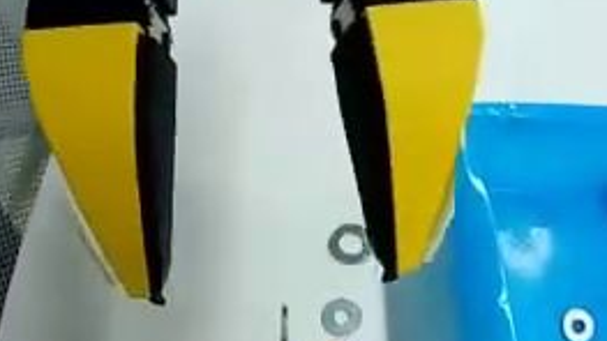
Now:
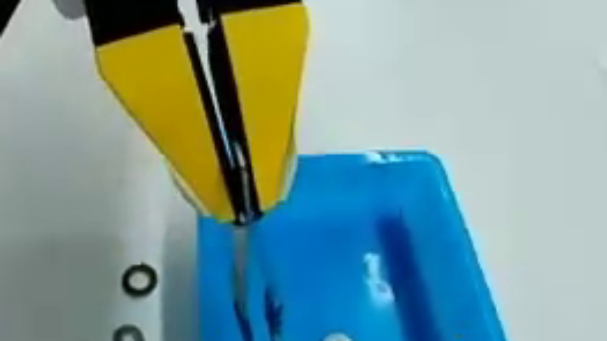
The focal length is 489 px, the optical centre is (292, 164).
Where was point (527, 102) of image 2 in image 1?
out of view
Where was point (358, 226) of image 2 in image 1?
[584, 192]
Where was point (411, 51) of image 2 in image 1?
[591, 14]
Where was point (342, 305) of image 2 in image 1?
[578, 278]
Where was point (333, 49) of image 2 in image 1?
[517, 3]
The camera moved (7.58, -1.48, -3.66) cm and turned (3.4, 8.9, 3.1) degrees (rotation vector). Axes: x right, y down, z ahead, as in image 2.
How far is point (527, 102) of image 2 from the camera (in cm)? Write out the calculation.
Same point in image 1: out of view, so can't triangulate
Estimated depth: about 36.3 cm
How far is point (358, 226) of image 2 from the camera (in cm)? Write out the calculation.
Same point in image 1: (584, 192)
Lens distortion: too large to triangulate
Estimated depth: about 27.0 cm
